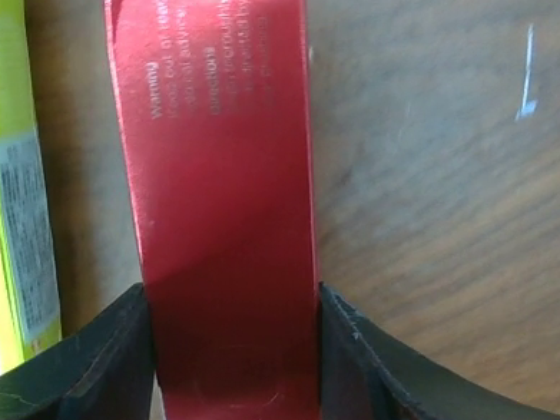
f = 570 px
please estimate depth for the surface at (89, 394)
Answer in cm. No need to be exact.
About 8 centimeters
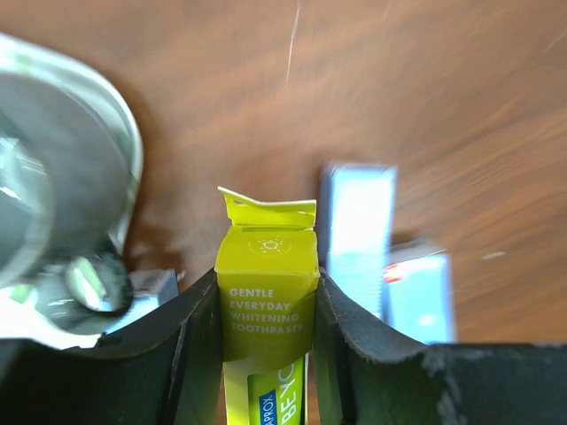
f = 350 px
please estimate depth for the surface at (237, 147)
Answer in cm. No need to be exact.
About 21 centimeters
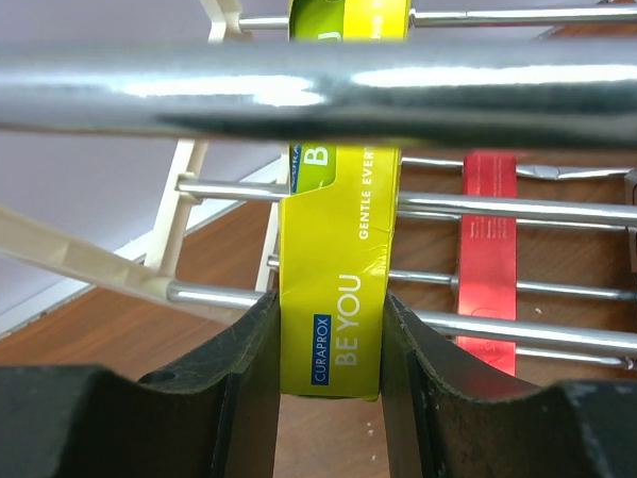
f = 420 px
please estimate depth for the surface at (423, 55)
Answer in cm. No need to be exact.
About 8 centimeters
